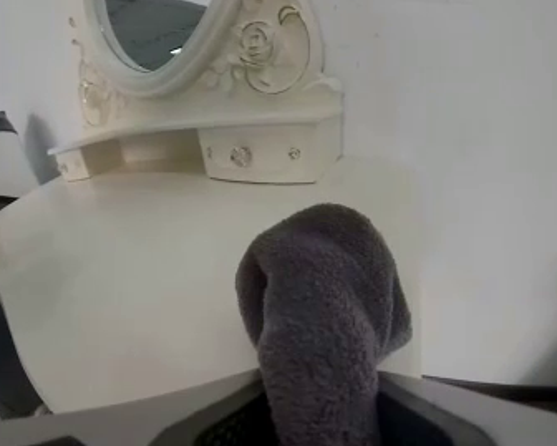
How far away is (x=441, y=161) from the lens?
1.137 ft

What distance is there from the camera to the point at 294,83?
370mm

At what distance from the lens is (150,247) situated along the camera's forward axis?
25.1 centimetres

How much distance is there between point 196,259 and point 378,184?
235 millimetres

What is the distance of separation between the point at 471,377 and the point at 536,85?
2.424 feet

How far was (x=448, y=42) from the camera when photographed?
0.264 m

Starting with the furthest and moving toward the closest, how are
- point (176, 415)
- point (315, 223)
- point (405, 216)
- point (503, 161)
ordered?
point (503, 161), point (405, 216), point (315, 223), point (176, 415)

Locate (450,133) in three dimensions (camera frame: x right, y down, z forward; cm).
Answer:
(25.4, -14.5, 32.1)

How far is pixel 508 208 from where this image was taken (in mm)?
321

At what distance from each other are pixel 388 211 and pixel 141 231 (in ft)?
0.908

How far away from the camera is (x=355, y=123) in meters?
0.388

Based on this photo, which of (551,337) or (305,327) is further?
(551,337)

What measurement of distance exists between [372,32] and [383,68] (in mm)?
56

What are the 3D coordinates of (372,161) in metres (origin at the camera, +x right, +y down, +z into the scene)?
(0.150, -0.103, 0.389)

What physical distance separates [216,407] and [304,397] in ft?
0.094

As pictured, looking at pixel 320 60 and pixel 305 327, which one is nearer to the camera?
pixel 305 327

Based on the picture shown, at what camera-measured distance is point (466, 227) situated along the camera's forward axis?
370mm

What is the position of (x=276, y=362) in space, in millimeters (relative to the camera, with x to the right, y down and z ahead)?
(-2, 44, 72)

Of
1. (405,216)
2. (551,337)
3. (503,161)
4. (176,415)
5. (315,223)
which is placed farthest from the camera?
(551,337)

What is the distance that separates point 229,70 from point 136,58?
292 mm

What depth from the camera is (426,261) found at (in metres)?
0.437

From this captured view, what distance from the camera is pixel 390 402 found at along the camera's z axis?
0.063m
